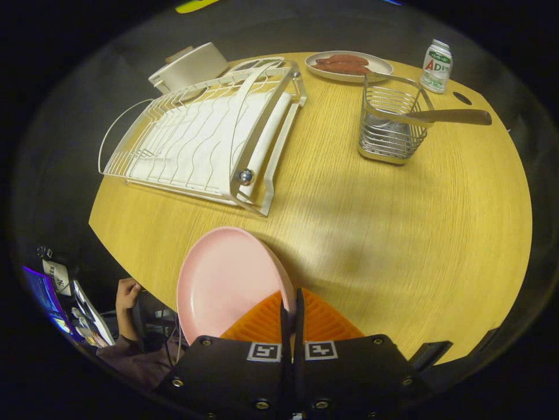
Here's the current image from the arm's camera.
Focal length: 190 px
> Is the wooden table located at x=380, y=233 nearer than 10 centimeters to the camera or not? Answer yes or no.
No
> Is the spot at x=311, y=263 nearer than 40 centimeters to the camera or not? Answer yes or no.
Yes
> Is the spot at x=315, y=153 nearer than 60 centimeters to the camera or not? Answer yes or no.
Yes
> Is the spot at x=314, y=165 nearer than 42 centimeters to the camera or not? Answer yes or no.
Yes
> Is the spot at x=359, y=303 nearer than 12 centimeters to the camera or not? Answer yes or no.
No
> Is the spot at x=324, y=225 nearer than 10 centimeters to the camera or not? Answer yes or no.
No
